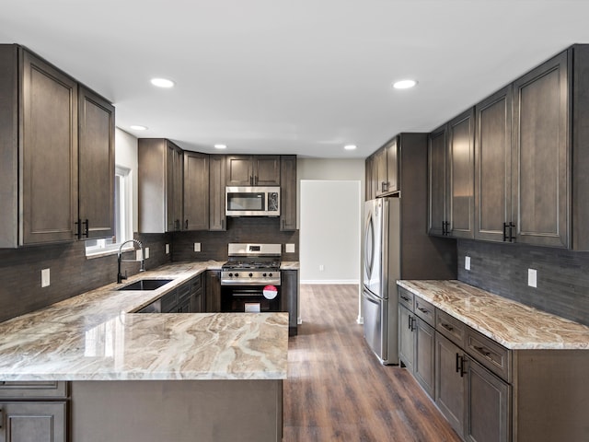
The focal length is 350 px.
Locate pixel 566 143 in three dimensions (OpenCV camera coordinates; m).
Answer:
(1.38, -0.40, 1.78)

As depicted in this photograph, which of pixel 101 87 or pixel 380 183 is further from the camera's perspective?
pixel 380 183

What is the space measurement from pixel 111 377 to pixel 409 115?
2.73 m

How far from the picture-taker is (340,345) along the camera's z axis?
161 inches

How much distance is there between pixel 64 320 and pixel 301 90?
6.71ft

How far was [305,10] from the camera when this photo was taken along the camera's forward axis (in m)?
1.46

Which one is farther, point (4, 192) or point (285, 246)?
point (285, 246)

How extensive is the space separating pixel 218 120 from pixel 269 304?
7.57 feet

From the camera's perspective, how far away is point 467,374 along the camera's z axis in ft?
7.20

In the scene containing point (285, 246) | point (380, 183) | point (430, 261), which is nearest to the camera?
point (430, 261)

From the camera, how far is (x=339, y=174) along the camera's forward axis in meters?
5.00

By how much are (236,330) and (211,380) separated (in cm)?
41

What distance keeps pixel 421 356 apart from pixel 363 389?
575 millimetres

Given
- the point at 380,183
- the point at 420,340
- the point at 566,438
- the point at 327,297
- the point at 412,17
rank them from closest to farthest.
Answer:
1. the point at 412,17
2. the point at 566,438
3. the point at 420,340
4. the point at 380,183
5. the point at 327,297

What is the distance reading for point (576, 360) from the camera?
5.81 ft

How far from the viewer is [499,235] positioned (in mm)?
2354

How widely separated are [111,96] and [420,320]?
117 inches

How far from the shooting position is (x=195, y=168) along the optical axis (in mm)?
4551

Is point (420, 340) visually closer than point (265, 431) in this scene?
No

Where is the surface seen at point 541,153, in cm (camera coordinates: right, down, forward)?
(138, -38, 196)

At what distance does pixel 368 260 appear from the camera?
398cm

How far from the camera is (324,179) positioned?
16.4ft

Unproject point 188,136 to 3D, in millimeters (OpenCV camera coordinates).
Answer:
(-1137, -901, 3754)
